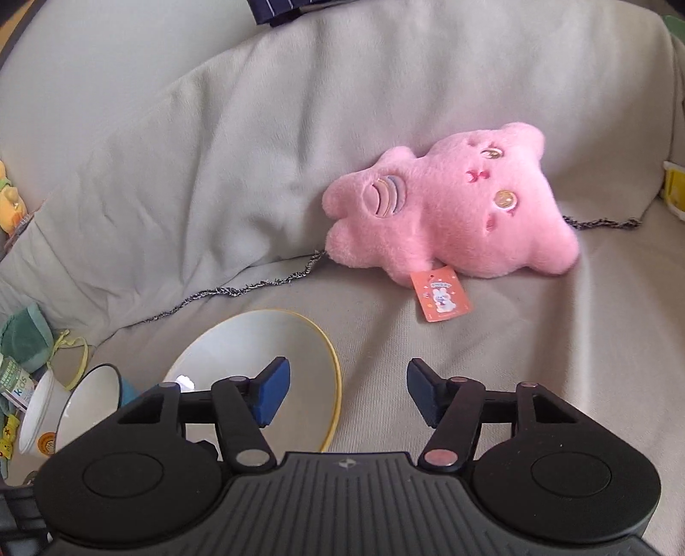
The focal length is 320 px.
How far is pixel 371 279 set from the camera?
314mm

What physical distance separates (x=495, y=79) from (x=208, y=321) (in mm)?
426

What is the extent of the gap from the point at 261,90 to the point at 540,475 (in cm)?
35.6

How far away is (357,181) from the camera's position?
0.947 feet

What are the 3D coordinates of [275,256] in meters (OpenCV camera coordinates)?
(-0.089, -0.040, 0.388)

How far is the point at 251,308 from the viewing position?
347mm

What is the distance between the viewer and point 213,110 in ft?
0.93

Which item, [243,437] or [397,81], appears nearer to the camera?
[243,437]

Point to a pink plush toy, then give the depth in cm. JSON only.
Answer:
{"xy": [450, 214], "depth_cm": 24.3}

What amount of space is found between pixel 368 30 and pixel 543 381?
1.120ft

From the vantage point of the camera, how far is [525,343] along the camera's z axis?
20.6 centimetres

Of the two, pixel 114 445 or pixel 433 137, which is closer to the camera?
pixel 114 445

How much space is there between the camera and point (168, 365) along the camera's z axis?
325 mm

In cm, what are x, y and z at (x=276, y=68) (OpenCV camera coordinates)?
(-7.3, -22.5, 26.4)

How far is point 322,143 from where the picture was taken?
309mm

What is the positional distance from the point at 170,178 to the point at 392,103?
0.896 ft

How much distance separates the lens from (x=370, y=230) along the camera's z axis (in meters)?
0.28

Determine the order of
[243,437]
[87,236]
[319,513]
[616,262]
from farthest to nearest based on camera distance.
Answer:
[87,236]
[616,262]
[243,437]
[319,513]
